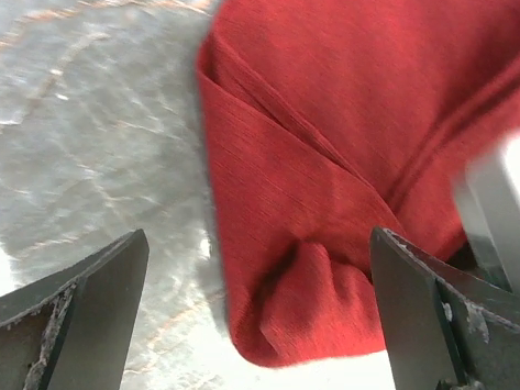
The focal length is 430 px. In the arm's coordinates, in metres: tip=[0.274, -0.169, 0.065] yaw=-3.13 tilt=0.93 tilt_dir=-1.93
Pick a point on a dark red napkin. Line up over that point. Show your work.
Dark red napkin: at (372, 56)
Spot straight below the gripper: (205, 223)
Offset right in the image ≈ 0.095 m
Offset up in the image ≈ 0.086 m
Image right, in the arm's axes = (cos(yaw), sin(yaw)) = (cos(-3.13), sin(-3.13)) = (-1.000, -0.012)
Image up, in the arm's axes = (-sin(yaw), cos(yaw)) = (0.012, -1.000)
Move = offset right × image right + offset up × image up = 0.095 × (-1.000, -0.012) + 0.086 × (0.012, -1.000) = (-0.094, -0.087) m
Target = tip + move = (0.274, -0.169) + (-0.094, -0.087) = (0.180, -0.256) m
Length of the move = √((-0.094)² + (-0.087)²) = 0.128 m
Already lined up (within 0.02 m)? 0.128 ≥ 0.02, so no
